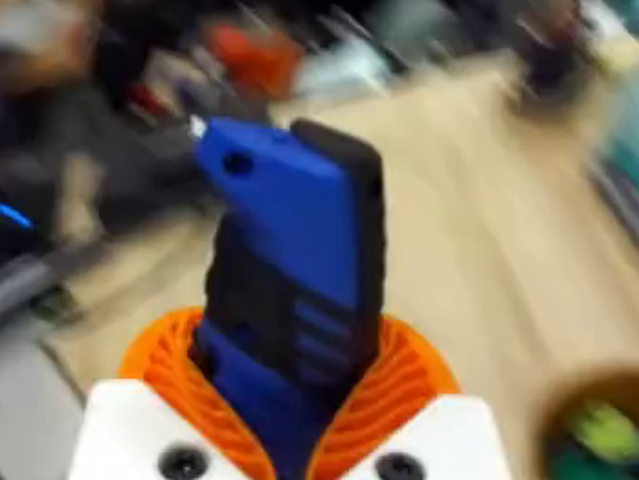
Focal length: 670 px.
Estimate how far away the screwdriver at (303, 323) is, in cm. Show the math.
True size ≈ 4.3 cm
Edges: (203, 321), (379, 325)
Size in pixels = √((379 - 203)² + (325 - 321)²) = 176 px
Distance from the camera = focal length · true size / size in pixels = 670 · 4.3 / 176 = 16.4 cm
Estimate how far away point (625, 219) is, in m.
0.666
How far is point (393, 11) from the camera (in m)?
1.108
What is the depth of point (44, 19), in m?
1.526
